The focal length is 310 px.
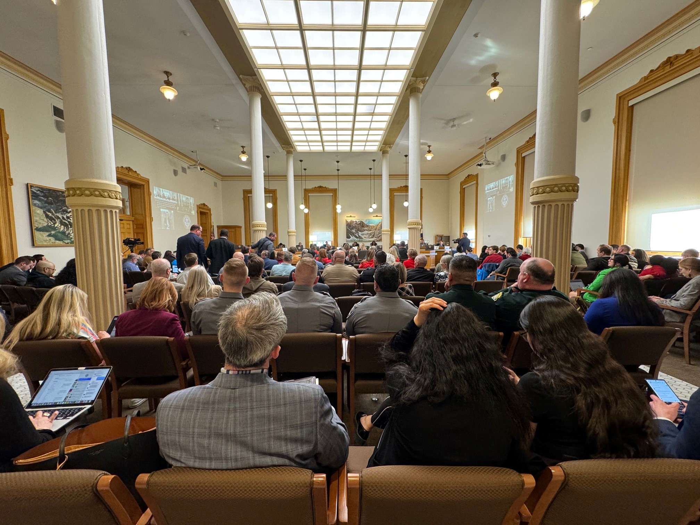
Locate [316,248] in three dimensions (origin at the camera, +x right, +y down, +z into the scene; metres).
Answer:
(-1.30, -0.56, 12.07)

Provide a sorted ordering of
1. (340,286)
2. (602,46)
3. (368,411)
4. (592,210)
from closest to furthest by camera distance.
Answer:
(368,411), (340,286), (602,46), (592,210)

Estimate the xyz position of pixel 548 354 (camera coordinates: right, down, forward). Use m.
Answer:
(0.70, 0.33, 1.10)

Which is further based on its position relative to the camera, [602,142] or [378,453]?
[602,142]

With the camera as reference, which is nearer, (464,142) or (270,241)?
(270,241)

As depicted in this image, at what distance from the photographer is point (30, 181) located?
20.1 feet

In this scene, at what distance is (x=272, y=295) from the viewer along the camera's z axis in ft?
4.14

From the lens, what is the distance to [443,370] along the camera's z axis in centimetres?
94

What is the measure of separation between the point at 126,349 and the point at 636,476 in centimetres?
231

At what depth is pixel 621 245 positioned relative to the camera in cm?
630

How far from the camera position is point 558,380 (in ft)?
3.27

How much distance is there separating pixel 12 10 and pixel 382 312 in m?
7.13

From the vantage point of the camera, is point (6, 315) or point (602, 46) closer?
point (6, 315)

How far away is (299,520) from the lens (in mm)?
825

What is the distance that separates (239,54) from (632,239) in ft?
28.5

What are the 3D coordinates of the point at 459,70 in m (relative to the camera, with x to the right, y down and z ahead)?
(2.39, -4.20, 6.77)

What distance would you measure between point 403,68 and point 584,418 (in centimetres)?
736

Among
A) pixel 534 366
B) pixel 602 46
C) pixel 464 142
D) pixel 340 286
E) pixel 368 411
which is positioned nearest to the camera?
pixel 534 366

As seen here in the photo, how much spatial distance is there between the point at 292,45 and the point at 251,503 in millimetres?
6890

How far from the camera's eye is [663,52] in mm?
5445

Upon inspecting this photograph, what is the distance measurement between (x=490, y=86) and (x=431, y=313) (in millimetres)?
8239

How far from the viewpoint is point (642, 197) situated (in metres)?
6.15

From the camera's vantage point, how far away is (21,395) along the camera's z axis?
265 centimetres
